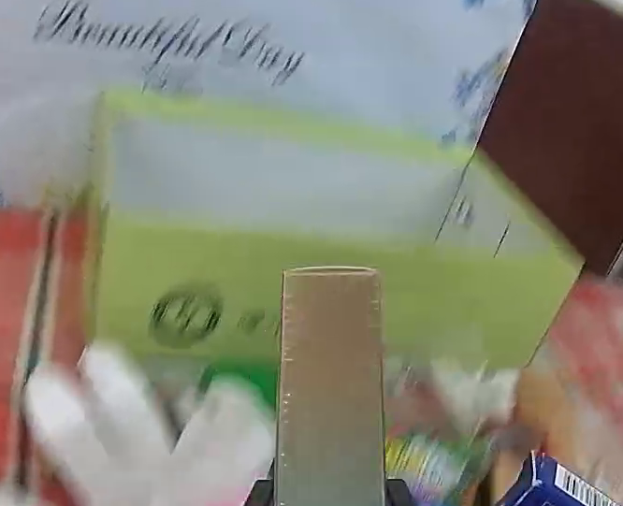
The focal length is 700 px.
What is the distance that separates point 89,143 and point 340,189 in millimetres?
181

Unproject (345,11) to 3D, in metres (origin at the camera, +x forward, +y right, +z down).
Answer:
(0.436, 0.021, -0.158)

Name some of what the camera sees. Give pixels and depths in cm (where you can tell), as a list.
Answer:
- long teal-and-gold carton (329, 440)
- open lime-green box (323, 245): 33.5 cm

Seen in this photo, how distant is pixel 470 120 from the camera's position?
0.508 meters

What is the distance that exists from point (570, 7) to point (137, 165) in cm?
33.3

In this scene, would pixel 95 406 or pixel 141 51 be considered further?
pixel 141 51

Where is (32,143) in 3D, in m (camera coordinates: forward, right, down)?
(0.432, -0.184, -0.075)

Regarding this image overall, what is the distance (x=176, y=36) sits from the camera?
0.417 meters

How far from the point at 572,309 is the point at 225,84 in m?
0.328

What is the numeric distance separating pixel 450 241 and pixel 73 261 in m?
0.288

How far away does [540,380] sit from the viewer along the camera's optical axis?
408 mm

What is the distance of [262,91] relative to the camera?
0.454 metres

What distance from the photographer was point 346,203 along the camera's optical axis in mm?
512

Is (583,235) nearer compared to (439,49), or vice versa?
(439,49)

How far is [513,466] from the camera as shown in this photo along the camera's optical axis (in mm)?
339

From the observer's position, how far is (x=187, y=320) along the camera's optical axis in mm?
343

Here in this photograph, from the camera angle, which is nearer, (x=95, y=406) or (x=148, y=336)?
(x=95, y=406)

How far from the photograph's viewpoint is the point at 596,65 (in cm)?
50.6
